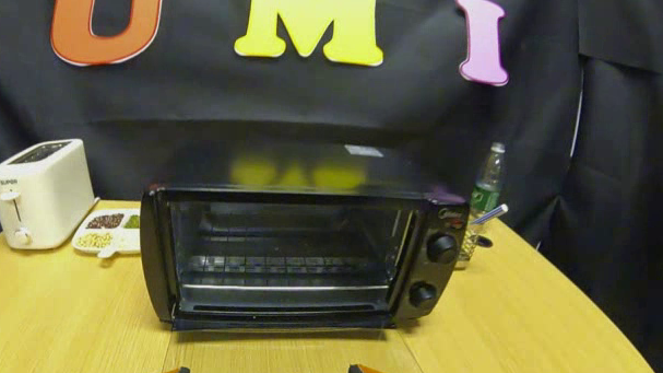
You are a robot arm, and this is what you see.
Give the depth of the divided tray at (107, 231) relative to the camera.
46.9 centimetres
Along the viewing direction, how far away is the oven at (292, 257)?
41.3 centimetres
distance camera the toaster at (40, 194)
38.0 centimetres
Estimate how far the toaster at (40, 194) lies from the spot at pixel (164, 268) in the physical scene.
28.6 centimetres
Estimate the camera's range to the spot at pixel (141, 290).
37.9 centimetres
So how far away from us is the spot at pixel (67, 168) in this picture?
45.9 centimetres
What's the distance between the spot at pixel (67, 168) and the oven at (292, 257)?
41.5 centimetres
